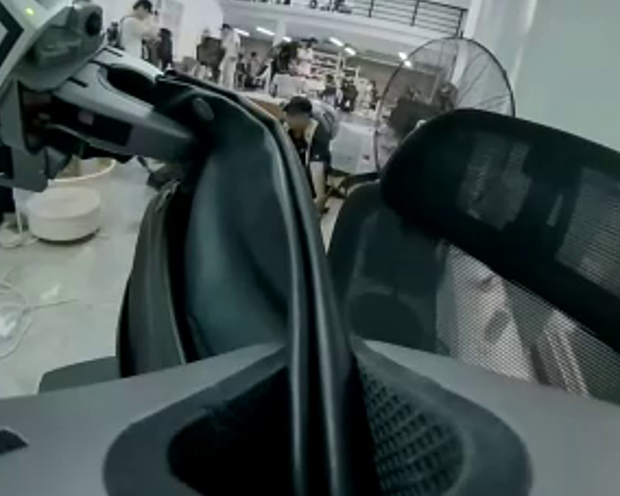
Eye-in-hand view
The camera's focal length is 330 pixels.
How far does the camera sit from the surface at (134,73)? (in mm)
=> 210 millimeters.
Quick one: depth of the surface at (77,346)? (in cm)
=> 126.0 centimeters.
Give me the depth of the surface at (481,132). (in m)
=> 0.370 meters.
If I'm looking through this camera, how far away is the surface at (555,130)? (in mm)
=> 320 millimeters.
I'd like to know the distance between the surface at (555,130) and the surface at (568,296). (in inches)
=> 7.7 inches.
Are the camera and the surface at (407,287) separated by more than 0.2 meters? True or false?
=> True.
